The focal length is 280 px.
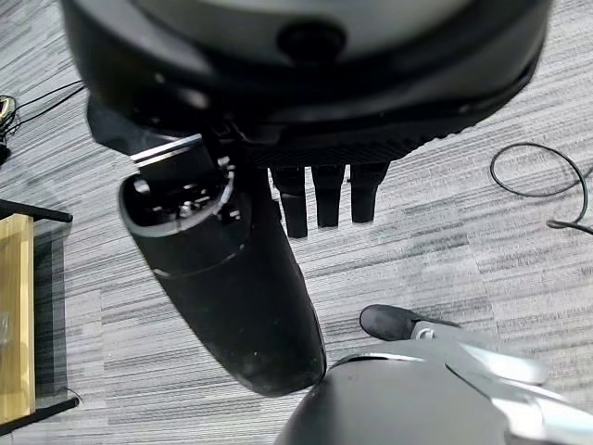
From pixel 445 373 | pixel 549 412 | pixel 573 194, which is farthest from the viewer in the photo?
pixel 573 194

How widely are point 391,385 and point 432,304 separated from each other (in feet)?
1.626

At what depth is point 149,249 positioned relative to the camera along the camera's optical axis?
0.066 meters

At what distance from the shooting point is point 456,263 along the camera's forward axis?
56.7 cm

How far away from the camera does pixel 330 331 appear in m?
0.611

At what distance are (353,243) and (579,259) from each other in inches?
16.07

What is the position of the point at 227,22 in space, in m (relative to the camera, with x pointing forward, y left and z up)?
(0.040, 0.010, 0.030)

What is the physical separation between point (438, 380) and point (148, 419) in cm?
83.4

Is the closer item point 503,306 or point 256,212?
point 256,212

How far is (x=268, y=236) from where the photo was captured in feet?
0.244

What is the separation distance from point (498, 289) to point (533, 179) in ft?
0.751

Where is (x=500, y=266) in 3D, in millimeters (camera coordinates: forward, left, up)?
(545, -397, -66)

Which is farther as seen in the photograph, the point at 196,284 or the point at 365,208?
the point at 365,208

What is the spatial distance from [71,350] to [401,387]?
103.7 centimetres

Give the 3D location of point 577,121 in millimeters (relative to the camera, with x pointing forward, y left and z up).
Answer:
(544, -553, 217)

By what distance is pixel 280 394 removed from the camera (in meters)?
0.115

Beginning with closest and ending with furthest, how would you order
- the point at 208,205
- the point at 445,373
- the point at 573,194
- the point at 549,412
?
the point at 208,205 → the point at 549,412 → the point at 445,373 → the point at 573,194

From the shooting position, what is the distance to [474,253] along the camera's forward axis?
0.561m

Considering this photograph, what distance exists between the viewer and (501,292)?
53.8cm

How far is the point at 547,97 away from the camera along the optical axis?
1.860 ft

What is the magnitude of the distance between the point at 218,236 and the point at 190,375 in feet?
2.550

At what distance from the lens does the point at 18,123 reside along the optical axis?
112.3 cm

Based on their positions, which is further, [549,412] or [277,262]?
[549,412]
